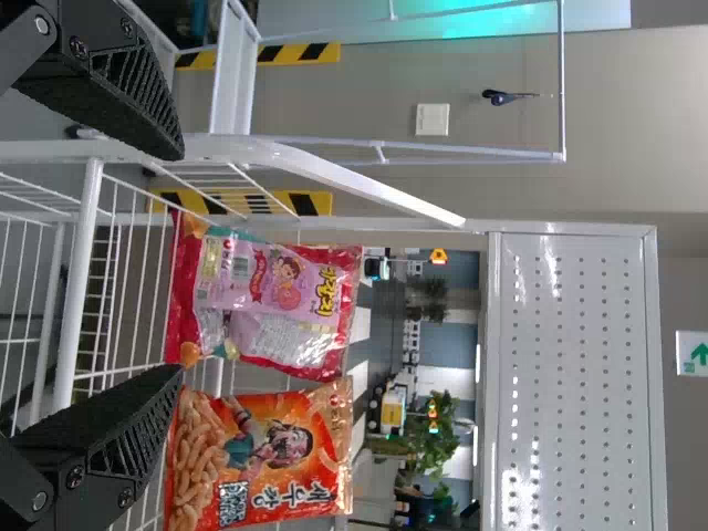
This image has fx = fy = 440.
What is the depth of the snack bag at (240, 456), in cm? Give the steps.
Actual span ~ 20.4 cm
Edge pixels: (167, 461), (348, 451)
Span in pixels = sqrt((348 - 167)**2 + (461 - 451)**2) = 181 px
Distance from the camera = focal length * actual span / span in pixels = 440 * 20.4 / 181 = 49.6 cm
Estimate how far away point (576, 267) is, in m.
0.522
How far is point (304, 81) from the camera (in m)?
1.732
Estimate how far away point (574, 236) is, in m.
0.524
